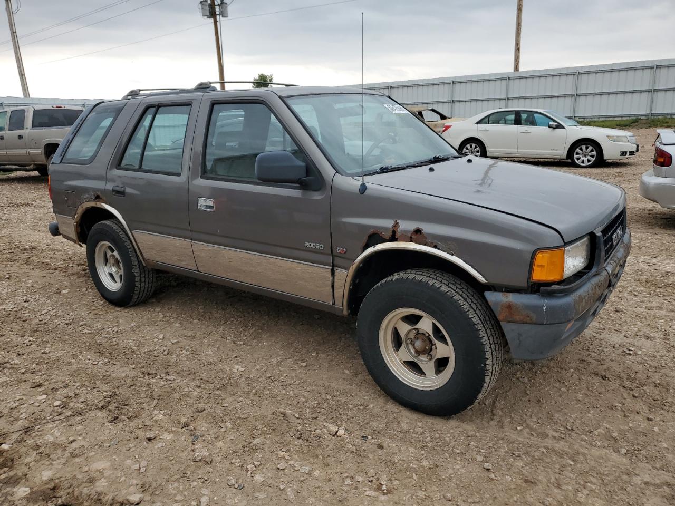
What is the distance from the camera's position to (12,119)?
1340 cm

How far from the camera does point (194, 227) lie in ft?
13.1

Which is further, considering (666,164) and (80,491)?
(666,164)

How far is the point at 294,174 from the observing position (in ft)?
10.4

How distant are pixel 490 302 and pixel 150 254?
9.47 ft

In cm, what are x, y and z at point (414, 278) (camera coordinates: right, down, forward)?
(41, 14, 291)

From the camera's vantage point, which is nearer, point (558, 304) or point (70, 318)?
point (558, 304)

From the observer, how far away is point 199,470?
2.70 m

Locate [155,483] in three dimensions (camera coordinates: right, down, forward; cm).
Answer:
(-87, 111, 261)

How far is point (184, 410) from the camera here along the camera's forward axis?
3.23 m

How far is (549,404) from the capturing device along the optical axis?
10.6ft

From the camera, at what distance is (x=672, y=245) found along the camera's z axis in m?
6.33

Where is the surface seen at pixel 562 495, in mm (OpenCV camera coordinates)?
(1029, 1111, 2477)

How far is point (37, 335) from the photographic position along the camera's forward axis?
14.3 feet

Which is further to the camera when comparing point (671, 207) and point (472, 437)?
point (671, 207)

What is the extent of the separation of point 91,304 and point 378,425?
3.24 metres

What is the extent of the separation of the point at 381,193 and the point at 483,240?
2.16 feet

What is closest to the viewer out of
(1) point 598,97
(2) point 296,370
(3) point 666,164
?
(2) point 296,370

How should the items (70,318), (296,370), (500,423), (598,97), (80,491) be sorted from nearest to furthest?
(80,491)
(500,423)
(296,370)
(70,318)
(598,97)

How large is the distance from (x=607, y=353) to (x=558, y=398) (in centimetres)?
77

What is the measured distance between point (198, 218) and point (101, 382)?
4.22 ft

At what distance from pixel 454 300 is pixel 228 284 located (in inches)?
75.3

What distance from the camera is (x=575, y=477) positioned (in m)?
2.60
